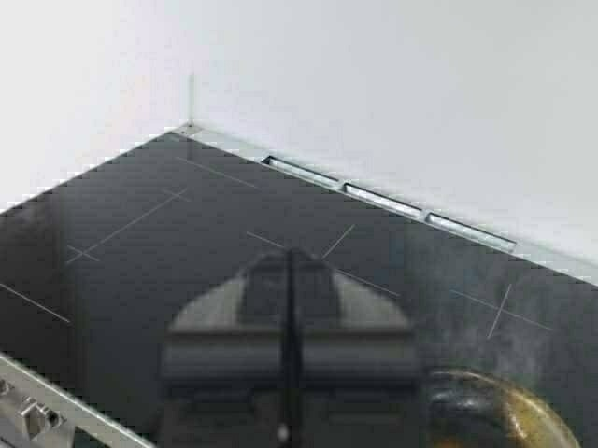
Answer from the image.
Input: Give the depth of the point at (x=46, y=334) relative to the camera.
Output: 61.2 centimeters from the camera.
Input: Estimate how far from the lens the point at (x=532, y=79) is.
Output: 78.1 centimeters from the camera.
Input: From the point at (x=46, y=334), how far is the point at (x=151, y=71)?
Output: roughly 57.5 centimeters
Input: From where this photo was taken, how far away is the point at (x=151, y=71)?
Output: Roughly 104.5 centimeters from the viewpoint.
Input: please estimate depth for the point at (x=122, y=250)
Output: 74.7 centimeters, roughly.
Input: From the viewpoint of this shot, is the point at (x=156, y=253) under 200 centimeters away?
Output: yes
